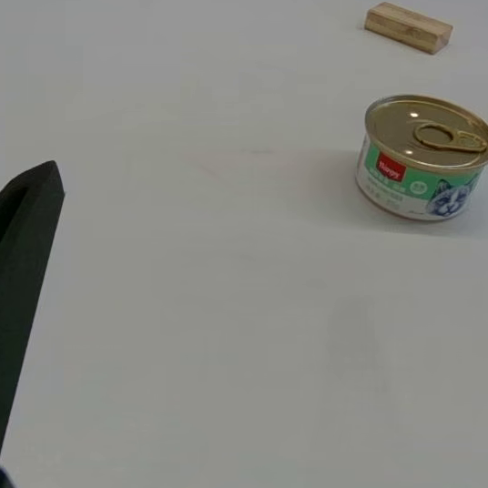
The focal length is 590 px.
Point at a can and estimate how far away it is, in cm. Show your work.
Pixel: (425, 157)
Opposite edges: (360, 148), (484, 168)
Size in pixels = sqrt((484 - 360)^2 + (168 - 148)^2) = 126 px
Actual size ≈ 6.2 cm
Distance from the camera = focal length * actual size / size in pixels = 590 * 6.2 / 126 = 29.0 cm
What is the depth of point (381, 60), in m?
0.456
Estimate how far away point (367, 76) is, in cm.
43.2
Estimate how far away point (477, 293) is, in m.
0.272
